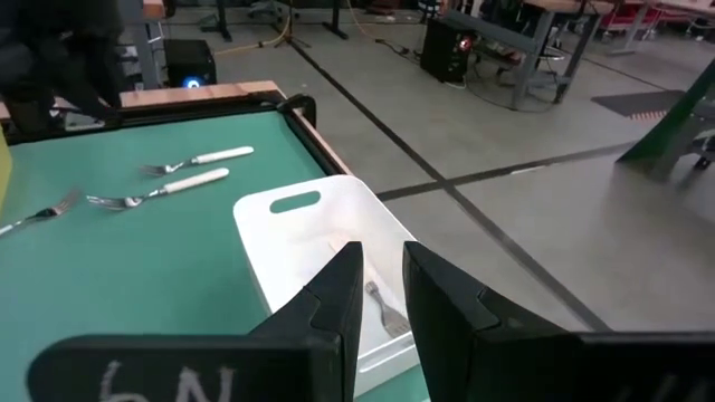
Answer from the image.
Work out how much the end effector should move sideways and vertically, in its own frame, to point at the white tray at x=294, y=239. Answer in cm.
left: 7.9 cm; down: 13.1 cm
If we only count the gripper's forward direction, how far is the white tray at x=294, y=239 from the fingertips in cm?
27.0 cm
